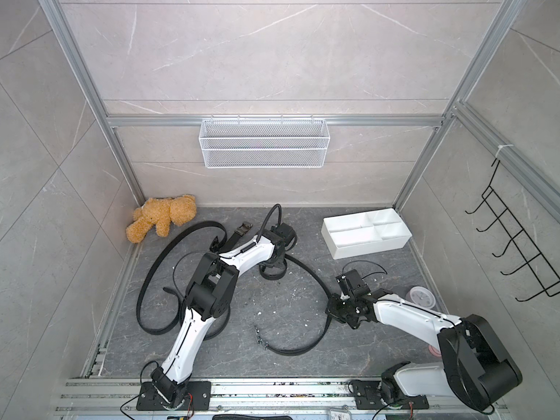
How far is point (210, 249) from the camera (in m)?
1.045
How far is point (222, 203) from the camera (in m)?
1.268
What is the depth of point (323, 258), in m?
1.053
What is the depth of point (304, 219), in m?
1.190
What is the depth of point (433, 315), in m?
0.516
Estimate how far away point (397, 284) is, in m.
0.989
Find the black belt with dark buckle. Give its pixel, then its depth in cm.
(222, 245), 107.3 cm
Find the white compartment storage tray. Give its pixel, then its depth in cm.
(350, 235), 108.0 cm
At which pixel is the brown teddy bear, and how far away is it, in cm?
(178, 210), 108.1 cm
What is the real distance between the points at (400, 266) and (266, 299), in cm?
54.8
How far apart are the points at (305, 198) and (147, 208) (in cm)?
69.8
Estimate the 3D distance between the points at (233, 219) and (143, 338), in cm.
57.9
